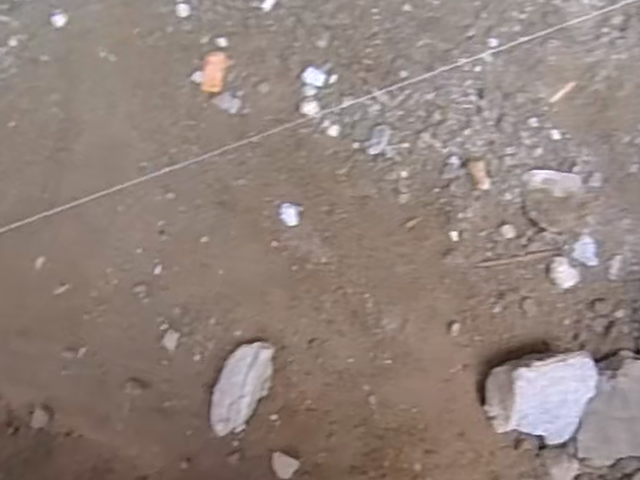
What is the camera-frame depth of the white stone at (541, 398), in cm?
40.9
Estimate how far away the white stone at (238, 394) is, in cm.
41.5
